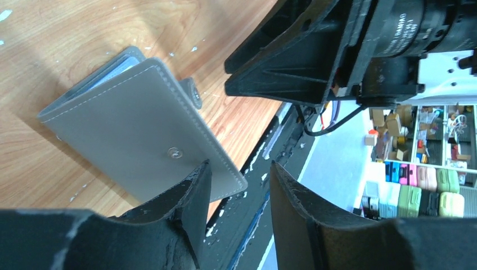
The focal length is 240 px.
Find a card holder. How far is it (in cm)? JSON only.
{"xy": [125, 117], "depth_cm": 12.7}
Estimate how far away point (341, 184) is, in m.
0.61
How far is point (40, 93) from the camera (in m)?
0.13
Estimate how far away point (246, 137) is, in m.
0.29
